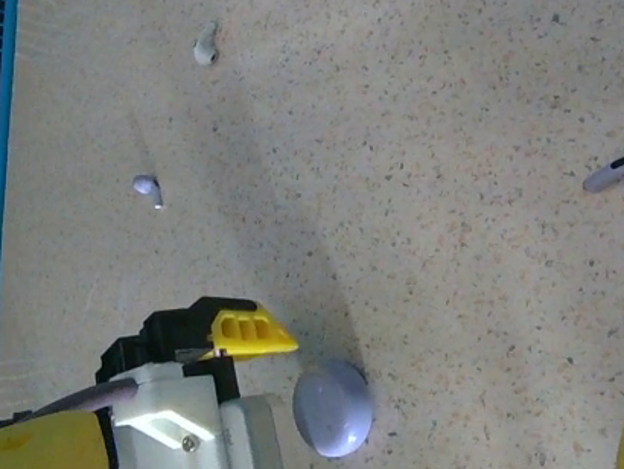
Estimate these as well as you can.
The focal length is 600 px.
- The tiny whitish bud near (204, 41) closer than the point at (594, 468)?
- nope
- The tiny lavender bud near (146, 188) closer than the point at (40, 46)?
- yep
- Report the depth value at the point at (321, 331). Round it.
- around 34cm
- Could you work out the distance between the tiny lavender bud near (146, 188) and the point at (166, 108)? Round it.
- around 7cm
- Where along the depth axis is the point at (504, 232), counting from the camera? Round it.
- around 26cm
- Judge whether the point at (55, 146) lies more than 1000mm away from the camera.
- nope
